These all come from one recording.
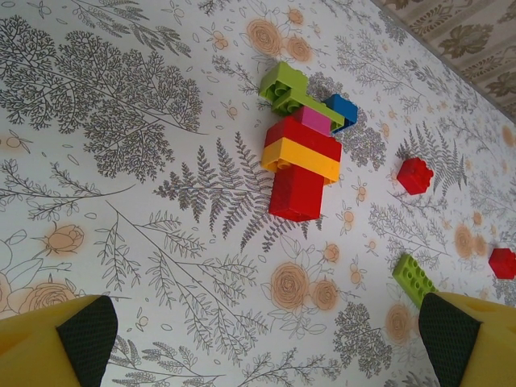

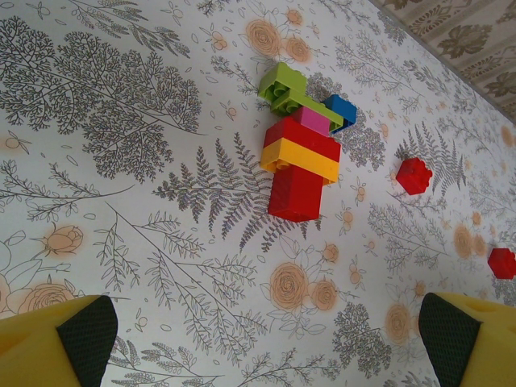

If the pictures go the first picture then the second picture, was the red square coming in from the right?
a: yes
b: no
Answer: a: yes
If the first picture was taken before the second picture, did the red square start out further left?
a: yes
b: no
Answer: b: no
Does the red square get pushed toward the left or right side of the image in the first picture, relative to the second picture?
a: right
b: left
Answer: a: right
